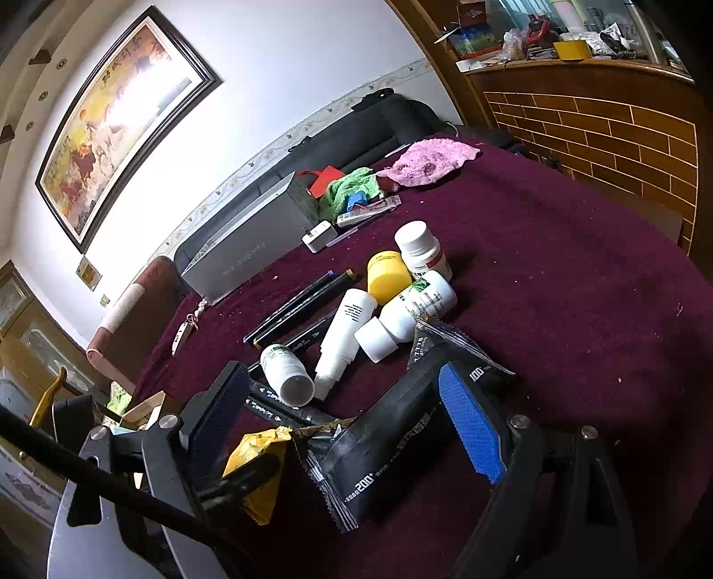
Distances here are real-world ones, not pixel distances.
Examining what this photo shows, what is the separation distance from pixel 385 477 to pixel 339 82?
5.659 ft

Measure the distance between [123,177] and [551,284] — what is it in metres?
2.198

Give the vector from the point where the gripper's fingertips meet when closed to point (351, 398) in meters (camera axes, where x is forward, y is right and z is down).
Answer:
(0.068, 0.006, 0.044)

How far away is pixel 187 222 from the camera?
161.9cm

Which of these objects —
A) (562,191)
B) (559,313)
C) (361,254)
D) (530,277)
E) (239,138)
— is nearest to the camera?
(559,313)

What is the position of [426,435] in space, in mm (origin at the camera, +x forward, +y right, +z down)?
(129, 45, 77)

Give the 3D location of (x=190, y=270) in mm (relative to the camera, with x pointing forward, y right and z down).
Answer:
(478, -297, -44)

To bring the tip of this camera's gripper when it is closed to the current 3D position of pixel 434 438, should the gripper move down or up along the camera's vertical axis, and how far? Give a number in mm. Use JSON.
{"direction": "down", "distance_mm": 44}

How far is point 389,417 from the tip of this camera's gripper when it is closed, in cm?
3.5

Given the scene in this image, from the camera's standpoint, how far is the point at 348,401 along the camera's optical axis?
19.7 cm

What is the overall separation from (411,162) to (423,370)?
13.10 inches

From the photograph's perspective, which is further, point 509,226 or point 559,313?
point 509,226

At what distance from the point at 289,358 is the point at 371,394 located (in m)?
0.075

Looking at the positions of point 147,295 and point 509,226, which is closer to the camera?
point 509,226

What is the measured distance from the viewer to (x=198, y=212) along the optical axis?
5.232 feet

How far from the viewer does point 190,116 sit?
1233 mm

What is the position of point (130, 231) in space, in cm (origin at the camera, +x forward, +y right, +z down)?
(156.9, -158.8, -45.9)

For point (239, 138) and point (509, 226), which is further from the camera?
point (239, 138)

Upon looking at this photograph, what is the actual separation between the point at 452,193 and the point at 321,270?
204 mm

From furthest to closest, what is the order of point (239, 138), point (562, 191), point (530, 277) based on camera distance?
point (239, 138) > point (562, 191) > point (530, 277)

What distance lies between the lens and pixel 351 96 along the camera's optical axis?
1.299 meters

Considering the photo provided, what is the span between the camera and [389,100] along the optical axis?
1.179 metres

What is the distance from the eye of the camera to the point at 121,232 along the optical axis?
155.5 centimetres

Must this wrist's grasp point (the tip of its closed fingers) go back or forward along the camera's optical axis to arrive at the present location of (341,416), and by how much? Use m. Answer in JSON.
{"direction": "forward", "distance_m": 0.061}

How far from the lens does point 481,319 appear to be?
17.9cm

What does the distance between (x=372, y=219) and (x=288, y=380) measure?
274 mm

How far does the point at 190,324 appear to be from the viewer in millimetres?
510
